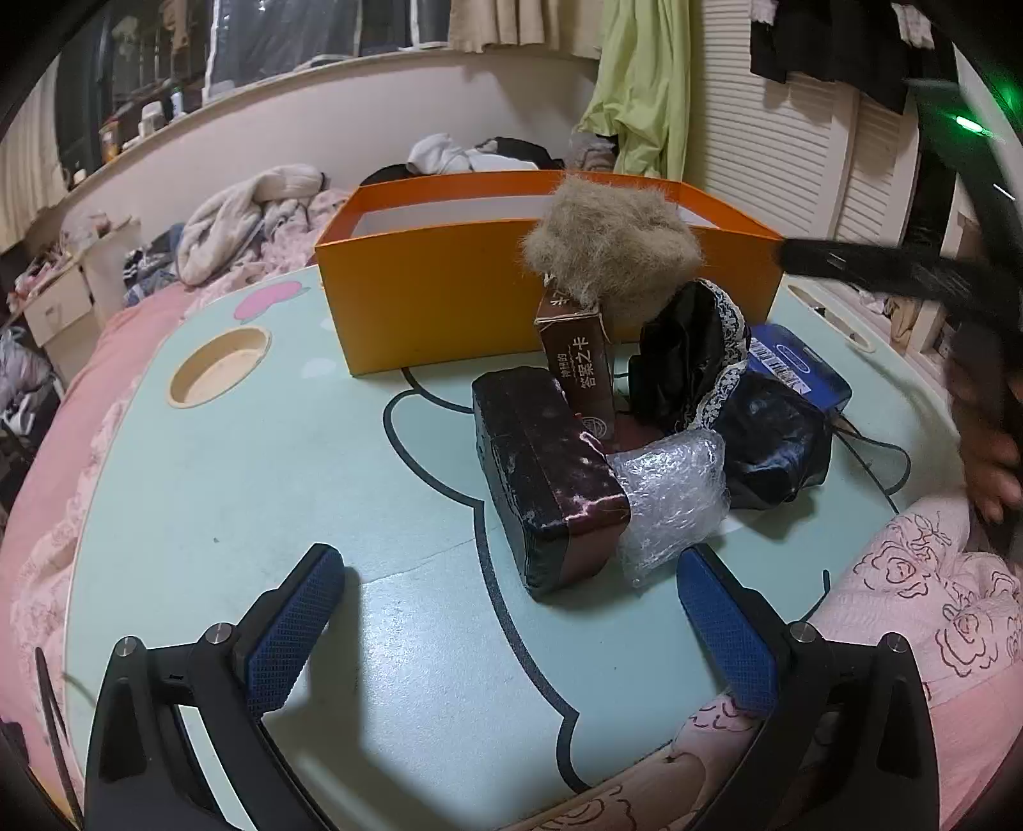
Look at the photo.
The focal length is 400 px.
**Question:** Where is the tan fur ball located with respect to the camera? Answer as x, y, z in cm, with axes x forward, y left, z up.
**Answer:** (9.7, -2.7, 5.3)

